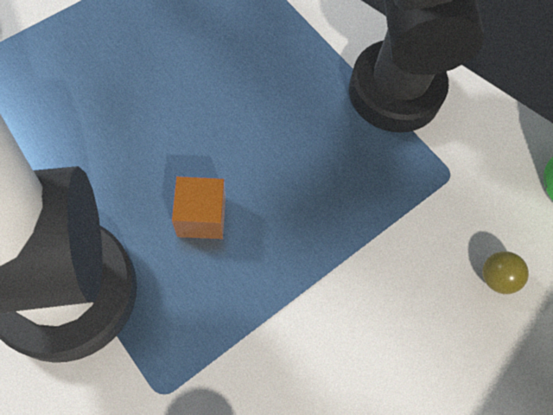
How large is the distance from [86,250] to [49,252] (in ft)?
0.153

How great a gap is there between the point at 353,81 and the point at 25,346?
1.386ft

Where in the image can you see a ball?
[505,272]

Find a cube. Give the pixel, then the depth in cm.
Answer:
(199,207), 54.5 cm

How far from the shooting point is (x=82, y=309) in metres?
0.504

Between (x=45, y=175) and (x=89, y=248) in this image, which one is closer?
(x=45, y=175)

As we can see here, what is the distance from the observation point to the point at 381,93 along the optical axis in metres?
0.620

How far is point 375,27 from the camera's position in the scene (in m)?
0.701

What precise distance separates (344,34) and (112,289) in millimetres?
408

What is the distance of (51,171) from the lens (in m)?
0.406

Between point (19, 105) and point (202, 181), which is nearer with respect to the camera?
point (202, 181)

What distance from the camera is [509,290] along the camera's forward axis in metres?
0.550

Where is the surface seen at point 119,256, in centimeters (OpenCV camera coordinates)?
(-14.8, 4.6, 53.5)

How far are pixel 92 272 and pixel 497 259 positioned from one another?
0.375 m

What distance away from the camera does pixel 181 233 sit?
1.869 ft

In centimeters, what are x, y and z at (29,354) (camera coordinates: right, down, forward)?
(-21.7, 12.9, 49.9)

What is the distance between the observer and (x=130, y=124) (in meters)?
0.630

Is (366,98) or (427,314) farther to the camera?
(366,98)

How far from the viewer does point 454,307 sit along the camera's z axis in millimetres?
570
